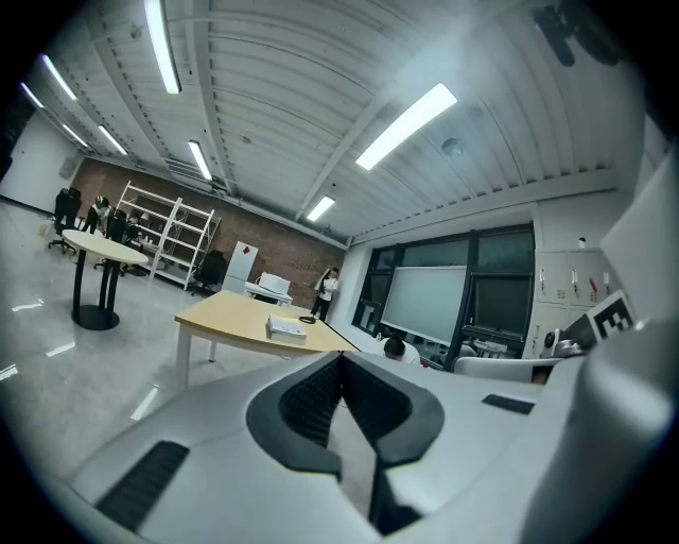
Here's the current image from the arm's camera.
* **point column 310, row 306 depth from viewpoint:** 470 cm
* **point column 464, row 169 depth from viewpoint:** 143 cm
* **point column 383, row 265 depth from viewpoint:** 391 cm
* **point column 337, row 202 depth from viewpoint:** 322 cm
* **point column 233, row 285 depth from viewpoint:** 336 cm
